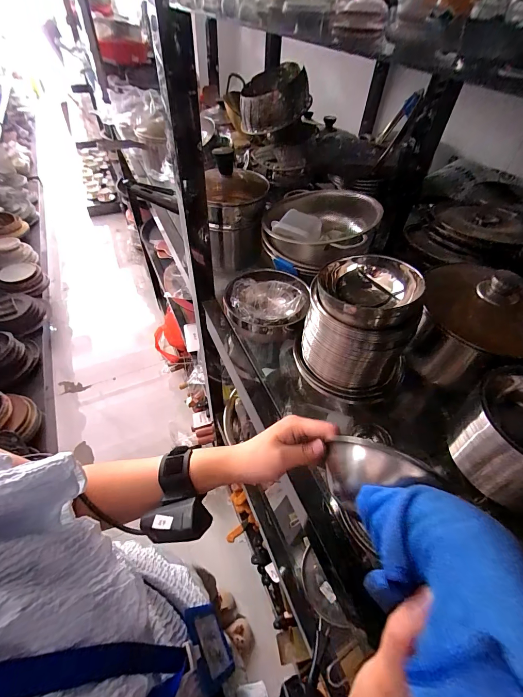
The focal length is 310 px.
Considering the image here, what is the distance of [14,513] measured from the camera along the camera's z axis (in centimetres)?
18.1

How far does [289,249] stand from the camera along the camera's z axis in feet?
1.83

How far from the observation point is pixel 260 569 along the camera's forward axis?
104.8 centimetres

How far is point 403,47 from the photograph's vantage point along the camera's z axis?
3.185 ft

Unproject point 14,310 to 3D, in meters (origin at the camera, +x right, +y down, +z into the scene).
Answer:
(-1.357, -0.211, 1.718)

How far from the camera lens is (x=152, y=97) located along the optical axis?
1107 millimetres

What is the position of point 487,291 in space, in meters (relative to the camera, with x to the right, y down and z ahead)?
(0.323, -0.082, 0.446)

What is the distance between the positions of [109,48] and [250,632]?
2391mm

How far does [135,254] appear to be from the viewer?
7.023ft

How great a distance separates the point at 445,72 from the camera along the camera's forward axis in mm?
557

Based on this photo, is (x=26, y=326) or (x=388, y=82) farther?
(x=26, y=326)

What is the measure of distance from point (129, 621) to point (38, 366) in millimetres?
1730

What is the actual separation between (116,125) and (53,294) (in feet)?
4.82

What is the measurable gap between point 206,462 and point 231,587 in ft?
3.56

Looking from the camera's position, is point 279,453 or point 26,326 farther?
point 26,326

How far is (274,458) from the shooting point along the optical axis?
11.48 inches

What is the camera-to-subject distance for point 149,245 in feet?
4.90

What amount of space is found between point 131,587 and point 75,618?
41mm

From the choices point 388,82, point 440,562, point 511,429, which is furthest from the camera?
point 388,82

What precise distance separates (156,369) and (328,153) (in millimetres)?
1365

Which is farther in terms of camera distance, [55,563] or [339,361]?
[339,361]

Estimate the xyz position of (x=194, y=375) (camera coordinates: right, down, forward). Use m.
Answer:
(-0.215, 0.087, 1.008)

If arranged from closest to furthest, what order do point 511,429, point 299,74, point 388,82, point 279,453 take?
point 279,453, point 511,429, point 299,74, point 388,82
